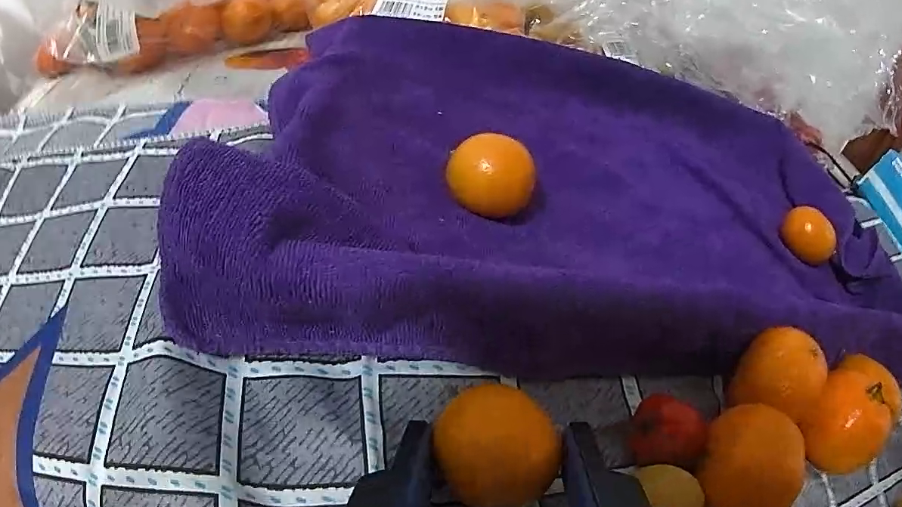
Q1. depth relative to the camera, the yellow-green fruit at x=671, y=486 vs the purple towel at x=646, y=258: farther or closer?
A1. Closer.

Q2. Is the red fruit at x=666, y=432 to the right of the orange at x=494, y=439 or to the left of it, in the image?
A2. Right.

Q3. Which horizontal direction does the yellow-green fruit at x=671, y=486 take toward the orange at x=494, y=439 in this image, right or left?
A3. Left.

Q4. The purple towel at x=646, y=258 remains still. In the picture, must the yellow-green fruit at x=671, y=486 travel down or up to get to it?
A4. Up.

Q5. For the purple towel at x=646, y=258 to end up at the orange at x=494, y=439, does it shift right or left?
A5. Left.

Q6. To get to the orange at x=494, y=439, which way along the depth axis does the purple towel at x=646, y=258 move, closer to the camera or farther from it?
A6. Closer.

